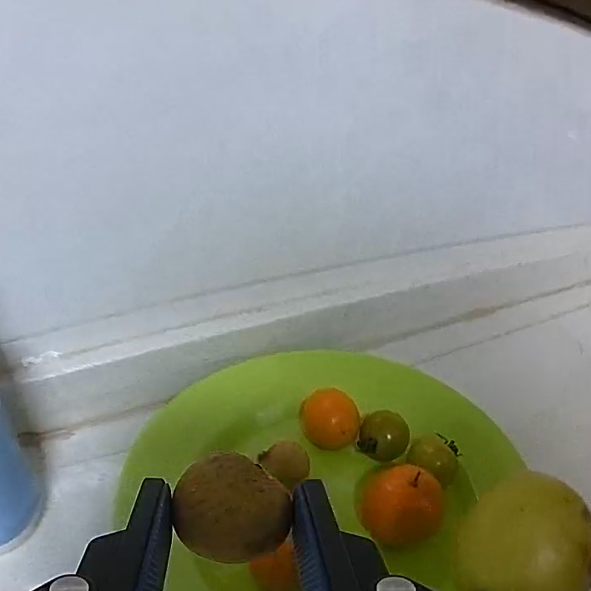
Question: what depth is the brown fruit @ x=232, y=504 at
Answer: About 0.110 meters.

Question: Quick one: is the brown fruit @ x=232, y=504 under 0.01 meters wide? True or false?
Answer: False.

